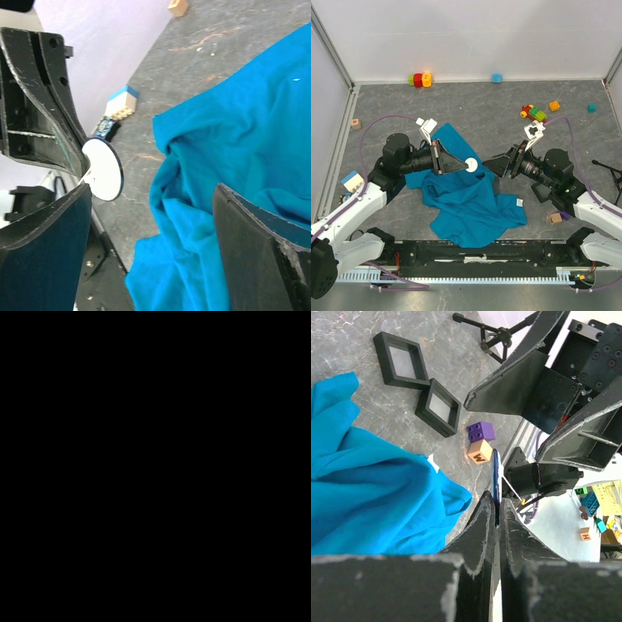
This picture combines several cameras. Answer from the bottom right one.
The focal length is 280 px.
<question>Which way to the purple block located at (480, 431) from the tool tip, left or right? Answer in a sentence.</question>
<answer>The lateral correction needed for the purple block located at (480, 431) is to the left.</answer>
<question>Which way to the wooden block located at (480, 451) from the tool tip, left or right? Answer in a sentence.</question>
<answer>The lateral correction needed for the wooden block located at (480, 451) is to the left.</answer>
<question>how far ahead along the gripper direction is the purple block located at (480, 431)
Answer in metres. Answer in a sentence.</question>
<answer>The forward distance from the fingertips along the gripper's axis to the purple block located at (480, 431) is 0.289m.</answer>
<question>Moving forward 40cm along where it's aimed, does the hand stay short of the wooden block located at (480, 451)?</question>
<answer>no</answer>
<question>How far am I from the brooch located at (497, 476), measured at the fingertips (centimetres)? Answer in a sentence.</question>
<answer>The gap between the jaw tips and the brooch located at (497, 476) is about 1.8cm.</answer>
